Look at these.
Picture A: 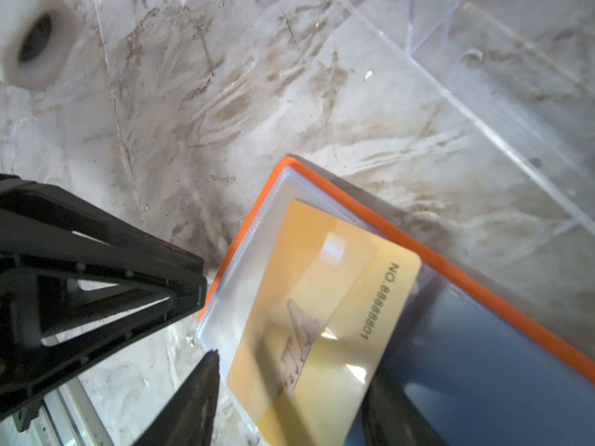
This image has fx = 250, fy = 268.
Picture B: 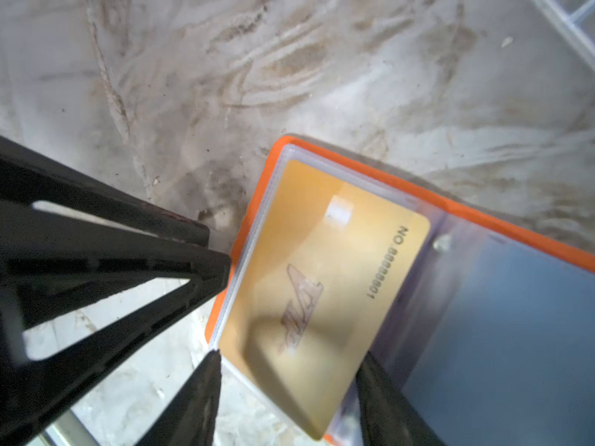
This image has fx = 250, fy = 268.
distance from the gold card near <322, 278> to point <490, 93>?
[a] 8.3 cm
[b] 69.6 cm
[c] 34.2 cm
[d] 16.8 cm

[a] 8.3 cm

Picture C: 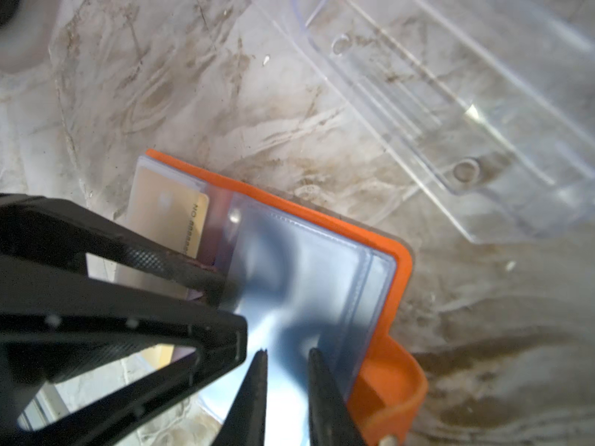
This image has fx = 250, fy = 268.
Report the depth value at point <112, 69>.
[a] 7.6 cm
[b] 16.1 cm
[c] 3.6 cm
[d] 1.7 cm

[b] 16.1 cm

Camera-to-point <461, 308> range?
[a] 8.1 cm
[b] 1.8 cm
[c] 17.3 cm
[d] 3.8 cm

[a] 8.1 cm

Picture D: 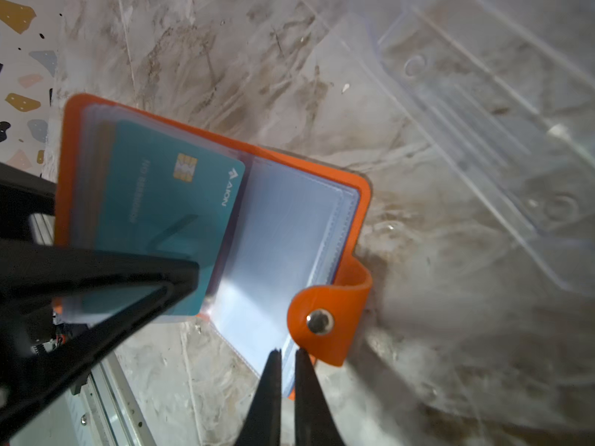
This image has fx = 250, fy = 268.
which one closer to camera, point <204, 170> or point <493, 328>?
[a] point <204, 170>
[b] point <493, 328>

[b] point <493, 328>

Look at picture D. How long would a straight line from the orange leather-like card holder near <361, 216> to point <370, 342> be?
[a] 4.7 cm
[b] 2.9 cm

[a] 4.7 cm

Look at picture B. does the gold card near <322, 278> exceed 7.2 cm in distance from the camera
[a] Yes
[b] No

[a] Yes

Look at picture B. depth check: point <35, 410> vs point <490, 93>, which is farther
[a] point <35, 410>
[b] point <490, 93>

[b] point <490, 93>

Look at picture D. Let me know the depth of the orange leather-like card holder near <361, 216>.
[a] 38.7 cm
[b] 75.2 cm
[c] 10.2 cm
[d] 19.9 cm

[c] 10.2 cm

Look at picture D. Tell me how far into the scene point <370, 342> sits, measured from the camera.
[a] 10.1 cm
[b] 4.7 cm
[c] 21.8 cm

[a] 10.1 cm

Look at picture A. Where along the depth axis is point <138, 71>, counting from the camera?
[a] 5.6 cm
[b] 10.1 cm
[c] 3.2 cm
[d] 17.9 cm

[d] 17.9 cm

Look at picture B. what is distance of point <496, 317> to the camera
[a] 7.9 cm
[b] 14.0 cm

[a] 7.9 cm

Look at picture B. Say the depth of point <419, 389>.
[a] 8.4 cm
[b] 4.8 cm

[a] 8.4 cm

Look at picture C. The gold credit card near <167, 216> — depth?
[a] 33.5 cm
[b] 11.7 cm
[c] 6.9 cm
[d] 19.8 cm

[b] 11.7 cm

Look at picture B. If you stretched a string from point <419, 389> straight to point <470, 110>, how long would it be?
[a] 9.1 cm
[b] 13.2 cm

[a] 9.1 cm

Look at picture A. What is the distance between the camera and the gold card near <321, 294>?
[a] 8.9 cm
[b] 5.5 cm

[a] 8.9 cm

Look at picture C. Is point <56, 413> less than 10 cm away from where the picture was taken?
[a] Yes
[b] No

[b] No

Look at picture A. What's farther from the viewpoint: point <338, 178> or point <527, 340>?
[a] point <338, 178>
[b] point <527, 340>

[a] point <338, 178>

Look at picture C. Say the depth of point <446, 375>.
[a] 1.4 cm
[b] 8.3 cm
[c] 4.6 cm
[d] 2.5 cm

[b] 8.3 cm

